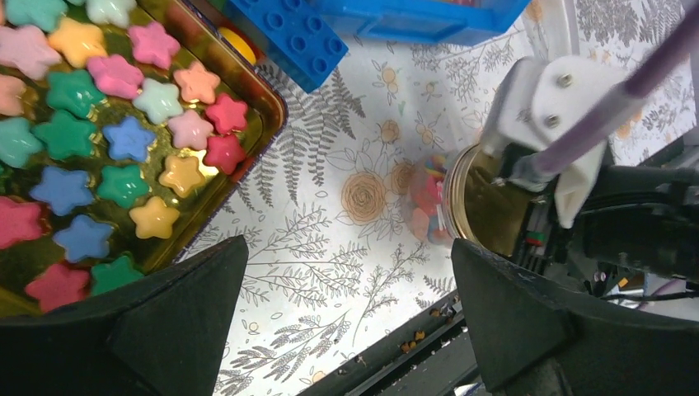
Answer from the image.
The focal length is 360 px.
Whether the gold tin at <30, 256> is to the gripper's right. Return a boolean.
False
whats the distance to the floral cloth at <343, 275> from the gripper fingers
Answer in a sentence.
The Euclidean distance from the gripper fingertips to the floral cloth is 12.4 cm.
